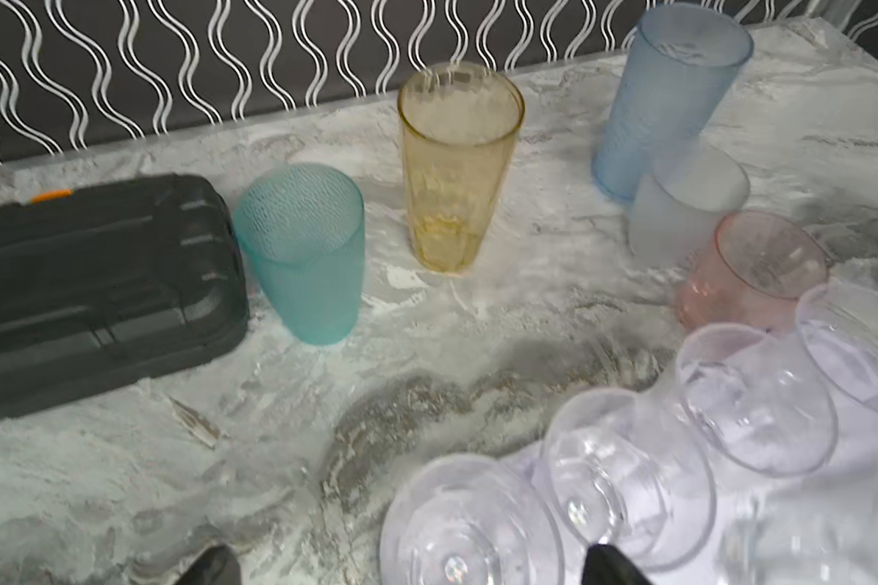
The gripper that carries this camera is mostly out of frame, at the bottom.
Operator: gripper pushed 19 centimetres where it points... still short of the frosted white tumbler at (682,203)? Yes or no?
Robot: Yes.
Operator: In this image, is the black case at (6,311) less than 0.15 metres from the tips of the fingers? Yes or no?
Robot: No.
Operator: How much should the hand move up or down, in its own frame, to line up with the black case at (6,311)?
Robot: The gripper should go 2.5 inches down.
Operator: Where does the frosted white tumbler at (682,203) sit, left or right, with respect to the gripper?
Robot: Looks like right.
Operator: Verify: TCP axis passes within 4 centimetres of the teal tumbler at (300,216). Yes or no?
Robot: No.
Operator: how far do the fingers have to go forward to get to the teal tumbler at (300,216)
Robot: The teal tumbler at (300,216) is 10.4 inches ahead.
